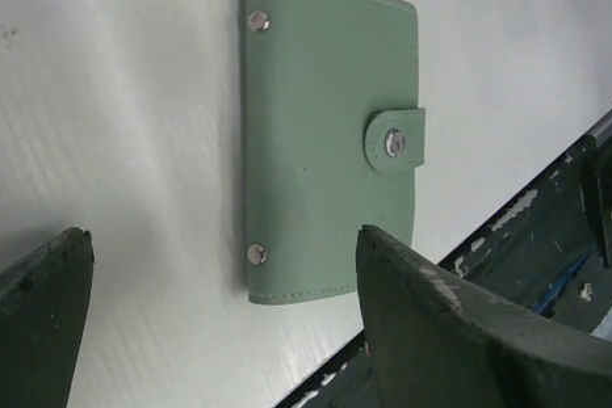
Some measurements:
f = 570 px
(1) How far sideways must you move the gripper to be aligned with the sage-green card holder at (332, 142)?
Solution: Right by 3.7 centimeters.
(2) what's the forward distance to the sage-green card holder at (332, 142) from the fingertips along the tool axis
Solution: About 4.6 centimeters.
